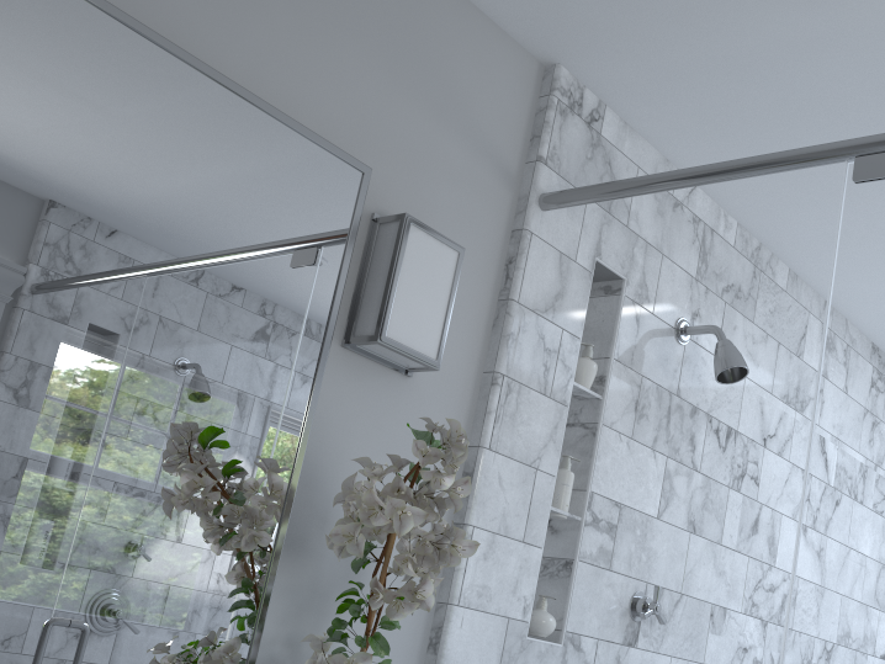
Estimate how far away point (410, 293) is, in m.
2.015
